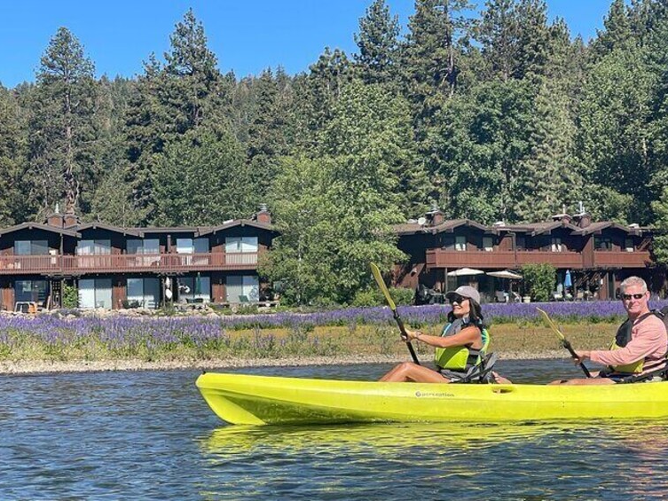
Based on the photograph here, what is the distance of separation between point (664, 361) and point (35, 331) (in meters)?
20.6

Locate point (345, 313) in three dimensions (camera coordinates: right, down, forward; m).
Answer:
(0.43, 2.32, 41.75)

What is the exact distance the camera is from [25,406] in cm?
2177

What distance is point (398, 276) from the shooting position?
71.6 meters

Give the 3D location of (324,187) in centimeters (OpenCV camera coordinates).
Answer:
(-55, -356, 6398)

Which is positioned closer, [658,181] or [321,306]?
[321,306]

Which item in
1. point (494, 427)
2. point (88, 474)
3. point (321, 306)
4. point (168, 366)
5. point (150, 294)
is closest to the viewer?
point (88, 474)

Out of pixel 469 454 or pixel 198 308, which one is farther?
pixel 198 308

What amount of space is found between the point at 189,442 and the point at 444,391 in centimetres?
382

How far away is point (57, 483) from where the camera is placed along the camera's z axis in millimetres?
13570

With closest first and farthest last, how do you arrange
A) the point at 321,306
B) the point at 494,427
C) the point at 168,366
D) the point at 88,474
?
the point at 88,474
the point at 494,427
the point at 168,366
the point at 321,306

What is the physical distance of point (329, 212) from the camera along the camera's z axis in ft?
201

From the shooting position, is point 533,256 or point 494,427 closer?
point 494,427

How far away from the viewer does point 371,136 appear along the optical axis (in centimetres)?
7410

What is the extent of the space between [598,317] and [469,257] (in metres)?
28.7

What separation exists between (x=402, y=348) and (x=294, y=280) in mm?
27650

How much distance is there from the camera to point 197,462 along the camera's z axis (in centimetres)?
1482

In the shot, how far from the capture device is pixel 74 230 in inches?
2625

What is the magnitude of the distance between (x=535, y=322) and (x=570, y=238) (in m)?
36.3

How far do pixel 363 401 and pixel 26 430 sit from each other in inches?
225

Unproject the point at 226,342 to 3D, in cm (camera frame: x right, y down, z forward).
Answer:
(-305, 262, 3216)

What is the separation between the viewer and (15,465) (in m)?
15.0

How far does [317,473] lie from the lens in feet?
44.6
